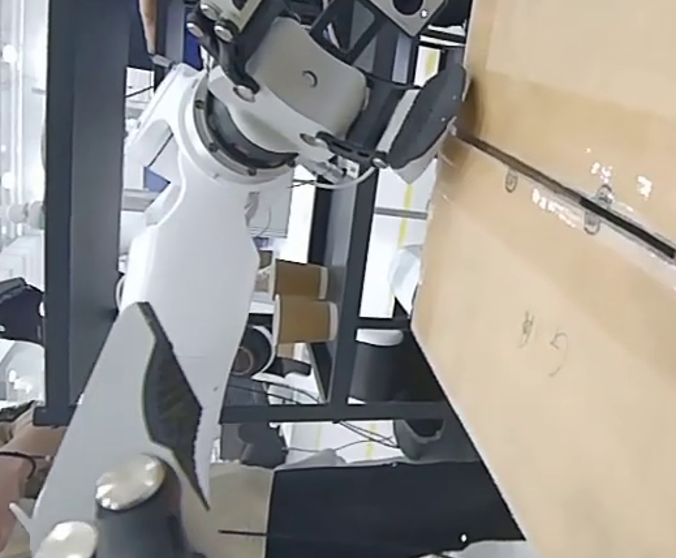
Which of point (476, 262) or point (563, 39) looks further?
point (476, 262)

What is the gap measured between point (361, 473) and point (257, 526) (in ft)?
0.521

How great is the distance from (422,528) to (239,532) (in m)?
0.255

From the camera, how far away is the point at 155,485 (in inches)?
3.31

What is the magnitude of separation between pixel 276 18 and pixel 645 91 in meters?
0.199

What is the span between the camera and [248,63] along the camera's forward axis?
308 millimetres

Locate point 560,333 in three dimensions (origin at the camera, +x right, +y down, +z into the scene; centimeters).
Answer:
(7.3, 2.2, 20.7)

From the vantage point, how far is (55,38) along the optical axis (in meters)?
0.723

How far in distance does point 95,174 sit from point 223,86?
587mm

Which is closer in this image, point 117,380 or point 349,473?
point 117,380

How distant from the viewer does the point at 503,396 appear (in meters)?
0.253

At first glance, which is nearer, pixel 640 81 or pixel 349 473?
pixel 640 81

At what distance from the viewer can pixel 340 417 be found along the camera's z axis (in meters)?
0.877

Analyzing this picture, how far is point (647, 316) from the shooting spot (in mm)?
157

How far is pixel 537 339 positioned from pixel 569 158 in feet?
0.222

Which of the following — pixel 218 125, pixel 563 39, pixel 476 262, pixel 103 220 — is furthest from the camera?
pixel 103 220

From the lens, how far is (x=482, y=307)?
0.278m

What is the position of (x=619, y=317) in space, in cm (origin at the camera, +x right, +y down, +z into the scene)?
(7.8, 1.4, 17.2)

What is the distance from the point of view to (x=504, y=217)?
257 millimetres

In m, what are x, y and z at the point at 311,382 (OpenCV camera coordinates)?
(-0.042, 0.169, 1.026)

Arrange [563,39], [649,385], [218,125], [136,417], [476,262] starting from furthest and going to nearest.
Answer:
1. [218,125]
2. [476,262]
3. [563,39]
4. [649,385]
5. [136,417]

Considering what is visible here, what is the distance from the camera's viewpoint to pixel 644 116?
158mm

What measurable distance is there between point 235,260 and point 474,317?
222 millimetres
